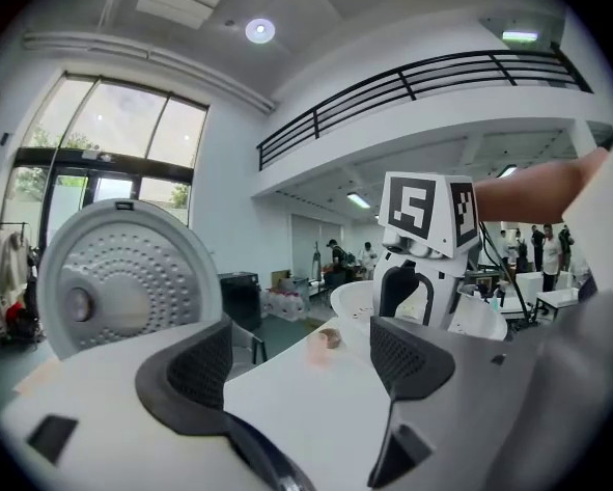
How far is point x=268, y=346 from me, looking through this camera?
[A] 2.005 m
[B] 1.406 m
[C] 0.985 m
[A] 2.005 m
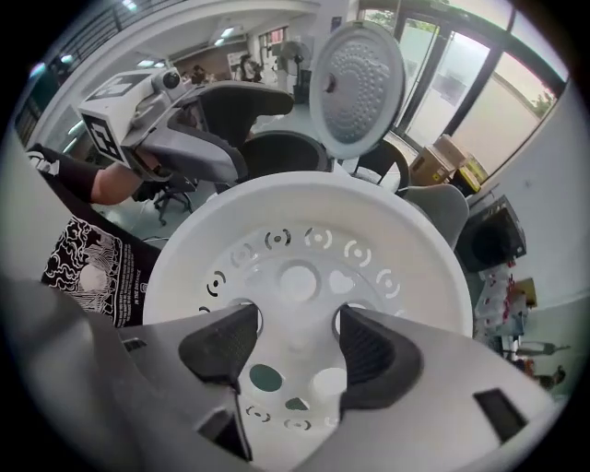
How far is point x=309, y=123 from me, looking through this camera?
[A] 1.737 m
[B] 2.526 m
[B] 2.526 m
